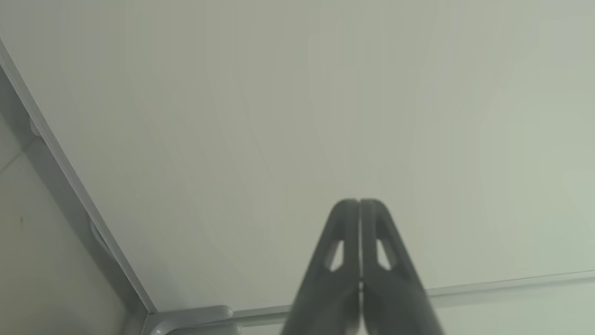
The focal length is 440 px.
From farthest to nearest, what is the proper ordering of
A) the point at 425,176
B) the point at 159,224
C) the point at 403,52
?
the point at 159,224 > the point at 425,176 > the point at 403,52

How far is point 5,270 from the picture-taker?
2.251ft

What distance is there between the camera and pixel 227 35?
0.59m

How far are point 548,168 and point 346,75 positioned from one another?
1.179 ft

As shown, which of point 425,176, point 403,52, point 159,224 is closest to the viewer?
point 403,52

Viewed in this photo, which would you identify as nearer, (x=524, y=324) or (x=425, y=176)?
(x=425, y=176)

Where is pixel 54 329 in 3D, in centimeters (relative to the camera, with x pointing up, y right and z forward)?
(-26.1, -39.0, 78.0)

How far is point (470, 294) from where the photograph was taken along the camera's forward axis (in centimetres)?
82.3

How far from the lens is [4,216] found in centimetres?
69.2

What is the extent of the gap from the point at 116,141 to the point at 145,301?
407 mm

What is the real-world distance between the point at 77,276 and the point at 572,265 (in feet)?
2.96

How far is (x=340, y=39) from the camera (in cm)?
57.2

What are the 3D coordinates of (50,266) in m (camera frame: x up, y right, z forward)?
(-0.160, -0.396, 0.778)

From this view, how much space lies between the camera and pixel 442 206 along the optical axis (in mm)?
731

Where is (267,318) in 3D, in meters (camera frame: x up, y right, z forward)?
(-0.315, -0.060, 0.958)

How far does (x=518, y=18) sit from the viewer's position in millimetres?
517

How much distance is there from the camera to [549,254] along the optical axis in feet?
2.50

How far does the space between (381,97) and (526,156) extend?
0.825 ft

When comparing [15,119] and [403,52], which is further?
[15,119]

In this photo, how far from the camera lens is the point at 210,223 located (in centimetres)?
82.1

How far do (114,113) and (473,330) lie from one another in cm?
78.3

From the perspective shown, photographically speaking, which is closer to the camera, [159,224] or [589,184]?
[589,184]

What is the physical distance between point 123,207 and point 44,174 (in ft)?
0.43
